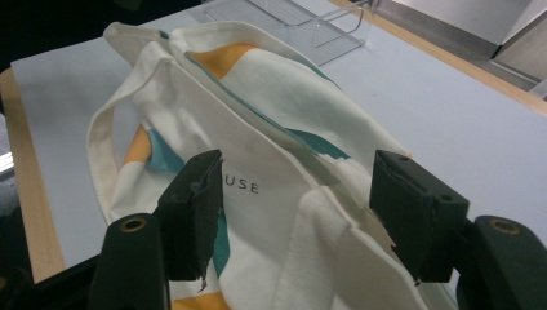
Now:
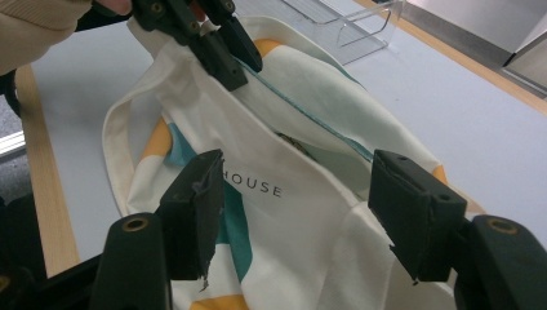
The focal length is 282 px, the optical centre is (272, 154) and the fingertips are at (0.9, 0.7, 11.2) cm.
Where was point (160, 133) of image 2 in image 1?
[140, 140]
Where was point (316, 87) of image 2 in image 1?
[289, 86]
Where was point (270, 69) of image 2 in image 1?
[243, 71]
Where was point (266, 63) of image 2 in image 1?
[240, 66]
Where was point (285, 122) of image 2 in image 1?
[257, 120]
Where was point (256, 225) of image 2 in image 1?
[234, 222]
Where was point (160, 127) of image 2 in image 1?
[140, 134]
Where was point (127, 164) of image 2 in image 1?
[111, 171]
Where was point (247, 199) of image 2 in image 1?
[226, 196]
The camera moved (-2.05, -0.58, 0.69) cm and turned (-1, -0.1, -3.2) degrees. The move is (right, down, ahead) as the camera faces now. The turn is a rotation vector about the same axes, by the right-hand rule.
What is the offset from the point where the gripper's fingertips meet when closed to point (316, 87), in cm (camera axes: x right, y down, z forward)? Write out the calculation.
Same point in image 1: (289, 86)
Lens distortion: small
Corrected for the turn = (289, 86) rotated by (1, 0.1, 3.2) degrees = (293, 82)
Disparity in x = 293 - 316 = -23 px
Pixels from centre = 293 - 272 = 21 px
Depth = (focal length × move right - pixels from centre × move ahead) / disparity = (282 × (-2.05) - 21 × 0.69) / (-23) = (-578.1 - 14.49) / (-23) = -592.59 / (-23) = 25.8 cm
Right of the camera = (x - centre x) × depth / focal length = (316 - 272) × 25.8 / 282 = 4.0 cm
Down from the camera = (y - centre y) × depth / focal length = (87 - 154) × 25.8 / 282 = -6.1 cm
From the fingertips = (right, down, depth) - fingertips = (4.0, -6.1, 25.8) - (0.9, 0.7, 11.2) = (3.1, -6.8, 14.6) cm
Is that point where the fingertips would close? no
